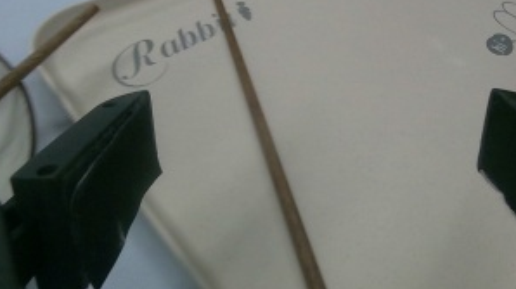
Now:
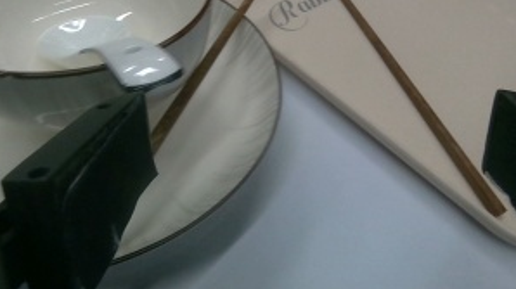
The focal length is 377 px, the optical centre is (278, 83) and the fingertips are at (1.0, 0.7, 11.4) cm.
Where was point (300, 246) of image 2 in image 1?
out of view
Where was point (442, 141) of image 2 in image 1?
[309, 282]
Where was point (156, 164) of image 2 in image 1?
out of view
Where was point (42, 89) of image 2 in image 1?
out of view
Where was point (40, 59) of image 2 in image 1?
out of view
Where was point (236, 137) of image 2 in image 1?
out of view
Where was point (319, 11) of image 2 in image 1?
[189, 54]
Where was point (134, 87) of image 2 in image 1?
out of view
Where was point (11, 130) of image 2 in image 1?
out of view
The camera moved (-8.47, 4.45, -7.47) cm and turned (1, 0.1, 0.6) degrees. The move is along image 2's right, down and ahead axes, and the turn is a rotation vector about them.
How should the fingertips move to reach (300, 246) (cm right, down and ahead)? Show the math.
In image 1: out of view, so can't triangulate
Depth by eye ≈ 17.0 cm
Right of the camera = (x - centre x) · depth / focal length = (300 - 278) · 17.0 / 377 = 1.0 cm
Down from the camera = (y - centre y) · depth / focal length = (246 - 83) · 17.0 / 377 = 7.4 cm
From the fingertips = (right, down, depth) - fingertips = (1.0, 7.4, 17.0) - (1.0, 0.7, 11.4) = (0.0, 6.7, 5.6) cm
Would the fingertips close on that exact spot? no
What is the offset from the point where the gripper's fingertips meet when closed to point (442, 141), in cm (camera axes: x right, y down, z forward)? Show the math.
In image 1: (309, 282)
Lens distortion: small
With the camera's turn undone = (309, 282) rotated by (-1, -0.1, -0.6) degrees = (311, 290)
Disparity in y = 290 - 141 = 149 px
Pixels from centre = 290 - 83 = 207 px
Depth = (focal length · move down - pixels from centre · move ahead) / disparity = (377 · 4.45 - 207 · (-7.47)) / 149 = (1677.65 - (-1546.29)) / 149 = 3223.94 / 149 = 21.6 cm
Right of the camera = (x - centre x) · depth / focal length = (442 - 278) · 21.6 / 377 = 9.4 cm
Down from the camera = (y - centre y) · depth / focal length = (141 - 83) · 21.6 / 377 = 3.3 cm
From the fingertips = (right, down, depth) - fingertips = (9.4, 3.3, 21.6) - (1.0, 0.7, 11.4) = (8.4, 2.6, 10.2) cm
Would the fingertips close on that exact spot? no
